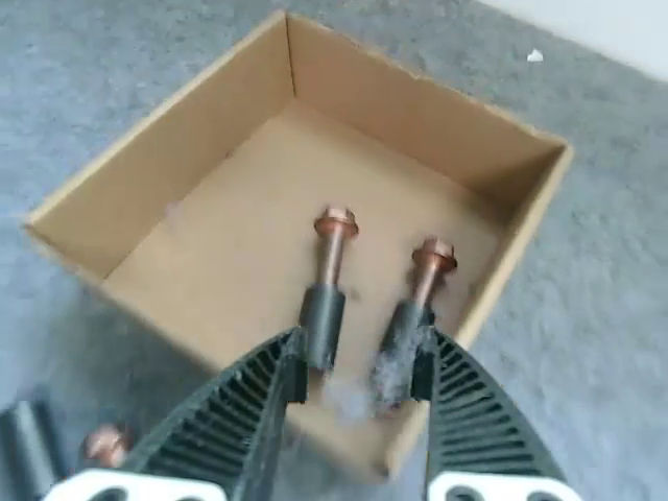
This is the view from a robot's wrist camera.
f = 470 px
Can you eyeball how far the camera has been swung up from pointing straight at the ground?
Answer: 29 degrees
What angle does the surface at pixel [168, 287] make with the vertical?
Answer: 89 degrees
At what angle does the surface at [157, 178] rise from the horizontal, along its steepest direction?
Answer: 89 degrees
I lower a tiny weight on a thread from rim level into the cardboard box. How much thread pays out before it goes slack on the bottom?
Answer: 5 cm
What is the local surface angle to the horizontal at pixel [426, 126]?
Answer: 87 degrees
